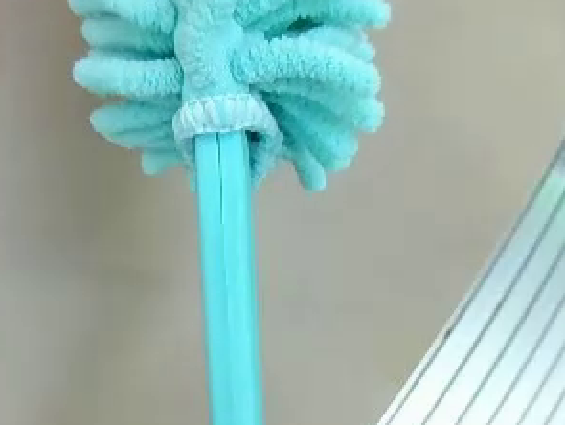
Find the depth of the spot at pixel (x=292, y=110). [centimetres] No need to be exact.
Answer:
About 13 centimetres
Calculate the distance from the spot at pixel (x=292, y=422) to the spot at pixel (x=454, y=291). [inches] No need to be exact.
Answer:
About 6 inches
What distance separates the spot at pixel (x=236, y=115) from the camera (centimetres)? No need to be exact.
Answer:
About 12 centimetres
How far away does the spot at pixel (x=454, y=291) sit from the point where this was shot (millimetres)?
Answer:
About 465 millimetres
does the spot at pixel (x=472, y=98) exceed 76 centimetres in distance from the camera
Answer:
No
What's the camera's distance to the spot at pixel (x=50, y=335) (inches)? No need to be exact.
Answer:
About 15 inches
